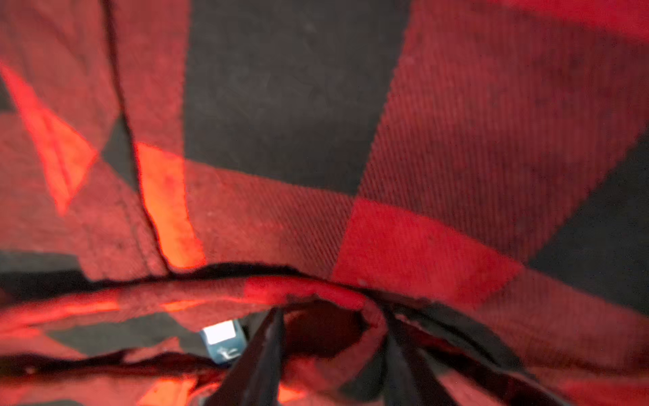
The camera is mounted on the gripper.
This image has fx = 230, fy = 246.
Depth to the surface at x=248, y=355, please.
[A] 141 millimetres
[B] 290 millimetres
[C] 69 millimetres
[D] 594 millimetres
C

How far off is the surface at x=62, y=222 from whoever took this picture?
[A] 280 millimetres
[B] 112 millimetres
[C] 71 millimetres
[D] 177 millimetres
C

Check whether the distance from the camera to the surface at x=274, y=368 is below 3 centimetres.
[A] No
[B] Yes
A

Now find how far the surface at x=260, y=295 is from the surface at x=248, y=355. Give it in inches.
0.6 inches

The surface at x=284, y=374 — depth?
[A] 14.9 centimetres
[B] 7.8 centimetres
B

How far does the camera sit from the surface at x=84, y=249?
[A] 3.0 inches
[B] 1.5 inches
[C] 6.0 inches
A

